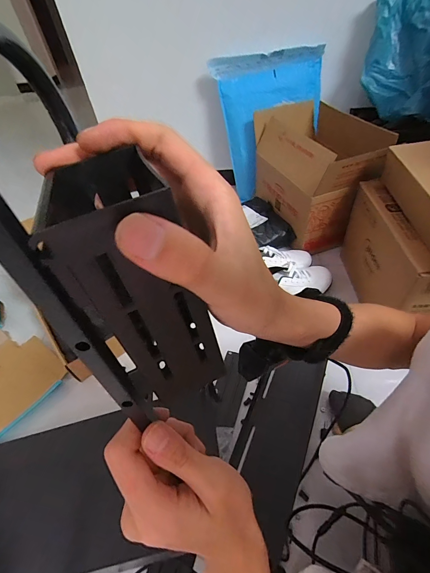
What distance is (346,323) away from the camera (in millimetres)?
243

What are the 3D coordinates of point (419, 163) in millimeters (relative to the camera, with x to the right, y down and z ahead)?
(415, -249, 575)

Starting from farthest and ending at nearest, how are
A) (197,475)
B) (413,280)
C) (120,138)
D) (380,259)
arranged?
(380,259) > (413,280) > (197,475) > (120,138)

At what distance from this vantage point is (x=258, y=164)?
1027 mm

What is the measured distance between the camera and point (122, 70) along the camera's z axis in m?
1.062

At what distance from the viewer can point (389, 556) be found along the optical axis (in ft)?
1.338

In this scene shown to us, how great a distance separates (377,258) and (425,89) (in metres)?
0.575

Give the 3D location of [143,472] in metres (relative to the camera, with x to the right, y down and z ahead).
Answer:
(-0.042, 0.110, 0.183)

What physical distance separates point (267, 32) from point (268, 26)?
3.2 centimetres

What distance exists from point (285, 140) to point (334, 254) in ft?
1.267

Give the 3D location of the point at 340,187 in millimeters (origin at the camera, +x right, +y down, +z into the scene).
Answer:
(344, -269, 785)

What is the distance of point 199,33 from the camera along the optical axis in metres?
0.921

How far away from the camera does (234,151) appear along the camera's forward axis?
106.6 cm

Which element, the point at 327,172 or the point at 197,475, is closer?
the point at 197,475

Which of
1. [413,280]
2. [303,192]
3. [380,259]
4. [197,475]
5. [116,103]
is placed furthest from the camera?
[116,103]

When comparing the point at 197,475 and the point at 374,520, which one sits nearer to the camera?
the point at 197,475

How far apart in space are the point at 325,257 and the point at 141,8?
36.51 inches

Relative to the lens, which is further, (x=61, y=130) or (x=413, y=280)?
(x=413, y=280)

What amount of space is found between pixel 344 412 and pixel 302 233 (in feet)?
1.688

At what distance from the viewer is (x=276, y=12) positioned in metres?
0.752

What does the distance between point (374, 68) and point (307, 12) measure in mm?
271

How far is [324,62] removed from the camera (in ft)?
3.210

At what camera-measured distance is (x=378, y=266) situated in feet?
2.257
